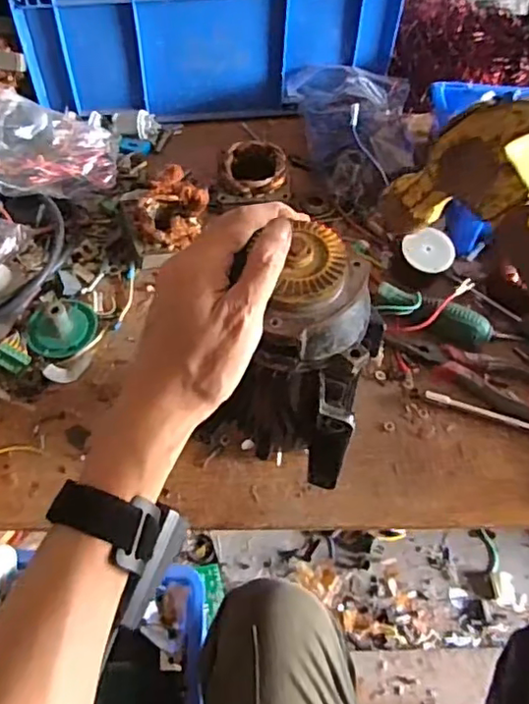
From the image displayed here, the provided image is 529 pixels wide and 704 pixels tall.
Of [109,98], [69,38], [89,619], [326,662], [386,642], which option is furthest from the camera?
[386,642]

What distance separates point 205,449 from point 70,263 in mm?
262

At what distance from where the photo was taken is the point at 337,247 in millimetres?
350

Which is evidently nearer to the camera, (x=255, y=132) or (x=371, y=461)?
(x=371, y=461)

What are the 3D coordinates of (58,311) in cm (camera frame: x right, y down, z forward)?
(-19.8, -3.9, 54.6)

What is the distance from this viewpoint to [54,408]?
0.529 m

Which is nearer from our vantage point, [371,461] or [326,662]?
[371,461]

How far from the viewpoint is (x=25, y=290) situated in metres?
0.562

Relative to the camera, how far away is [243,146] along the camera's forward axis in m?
0.648

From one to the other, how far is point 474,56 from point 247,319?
0.622m

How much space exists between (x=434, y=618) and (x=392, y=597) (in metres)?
0.078

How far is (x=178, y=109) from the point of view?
757 mm

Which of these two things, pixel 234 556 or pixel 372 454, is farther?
pixel 234 556

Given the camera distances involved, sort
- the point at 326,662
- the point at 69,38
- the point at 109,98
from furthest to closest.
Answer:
the point at 109,98 > the point at 69,38 > the point at 326,662

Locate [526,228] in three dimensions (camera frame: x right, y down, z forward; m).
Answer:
(0.115, -0.055, 0.264)

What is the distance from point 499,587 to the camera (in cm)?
118.1

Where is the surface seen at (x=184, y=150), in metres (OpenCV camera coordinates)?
(-0.105, -0.265, 0.741)

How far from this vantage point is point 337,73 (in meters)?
0.739

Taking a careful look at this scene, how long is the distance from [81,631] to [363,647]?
0.936 metres

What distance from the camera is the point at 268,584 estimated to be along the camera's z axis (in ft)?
2.117

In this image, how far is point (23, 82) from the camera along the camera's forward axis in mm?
702

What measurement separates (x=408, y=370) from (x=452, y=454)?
3.31 inches

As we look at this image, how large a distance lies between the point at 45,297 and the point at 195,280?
328 millimetres
